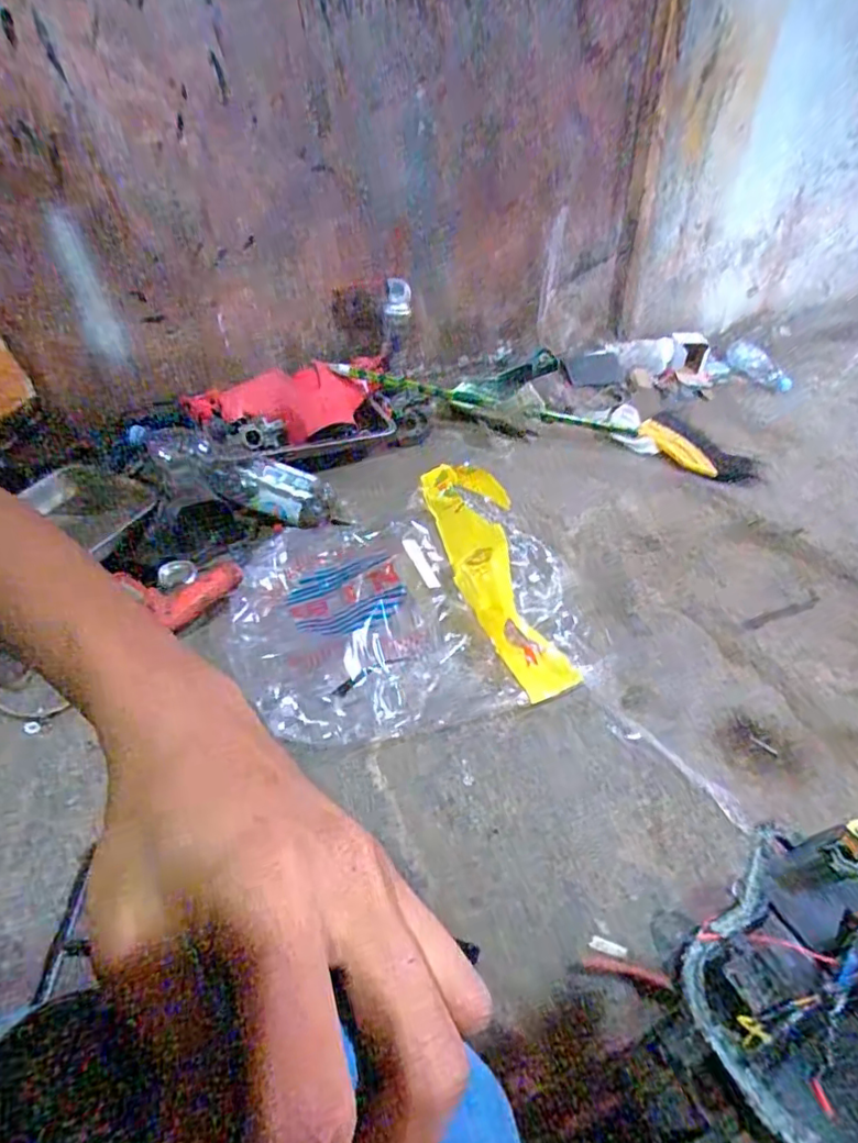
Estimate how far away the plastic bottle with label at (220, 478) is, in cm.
99.3
